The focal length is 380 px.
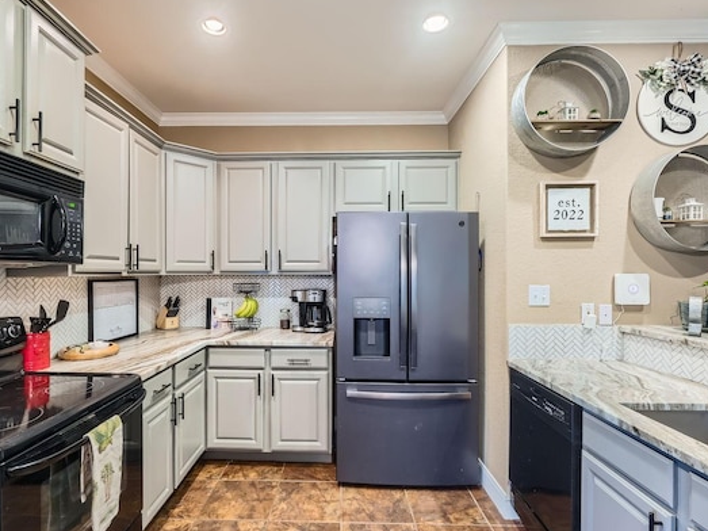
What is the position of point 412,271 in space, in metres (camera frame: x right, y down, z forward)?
(0.36, 0.04, 2.39)

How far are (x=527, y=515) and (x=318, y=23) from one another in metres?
2.77

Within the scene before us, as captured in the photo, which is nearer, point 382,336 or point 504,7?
point 504,7

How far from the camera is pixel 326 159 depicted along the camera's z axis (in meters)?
3.04

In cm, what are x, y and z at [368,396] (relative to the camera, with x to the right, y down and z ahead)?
(9, 82, 240)

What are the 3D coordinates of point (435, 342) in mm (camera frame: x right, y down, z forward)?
(501, 478, 2394)

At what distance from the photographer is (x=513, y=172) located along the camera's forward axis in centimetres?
215

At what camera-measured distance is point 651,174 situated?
2.05 metres

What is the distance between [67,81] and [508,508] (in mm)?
3051

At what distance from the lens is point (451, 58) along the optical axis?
243 cm

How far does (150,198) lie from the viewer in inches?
101

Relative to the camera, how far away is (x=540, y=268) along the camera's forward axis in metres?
2.16

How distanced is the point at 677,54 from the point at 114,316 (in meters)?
3.74

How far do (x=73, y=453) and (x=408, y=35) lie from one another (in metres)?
2.49

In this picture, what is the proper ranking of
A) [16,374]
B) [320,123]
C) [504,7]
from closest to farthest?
1. [16,374]
2. [504,7]
3. [320,123]

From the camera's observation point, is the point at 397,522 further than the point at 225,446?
No

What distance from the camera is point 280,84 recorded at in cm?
272

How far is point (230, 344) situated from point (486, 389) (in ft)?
5.56

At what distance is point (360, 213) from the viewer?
244 cm

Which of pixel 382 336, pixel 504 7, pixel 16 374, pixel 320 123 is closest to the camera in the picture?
pixel 16 374

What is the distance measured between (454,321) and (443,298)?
0.16m

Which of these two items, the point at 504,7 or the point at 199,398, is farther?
the point at 199,398

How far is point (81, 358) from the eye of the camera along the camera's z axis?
77.1 inches
